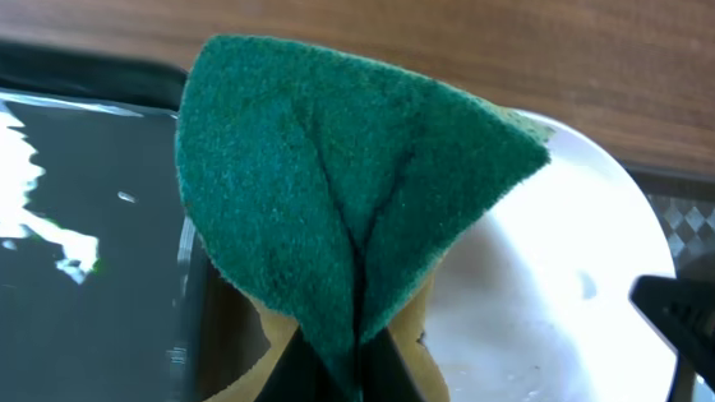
Seen from the camera, the spot at (204, 17) lies at a depth of eight inches.
The camera depth at the spot at (668, 88) is eleven inches.
From the viewpoint of this photo, the spot at (658, 275) is eight inches away.
The distance between the lens and the spot at (645, 365) is nine inches.
The additional distance from the camera to the spot at (538, 215), beyond the spot at (273, 61), is five inches.
The camera is separated from the spot at (590, 188) by eight inches.
The estimated distance from the spot at (590, 188) to the spot at (538, 215) is one inch.
The distance from the spot at (658, 275) to the spot at (645, 365) is two inches.
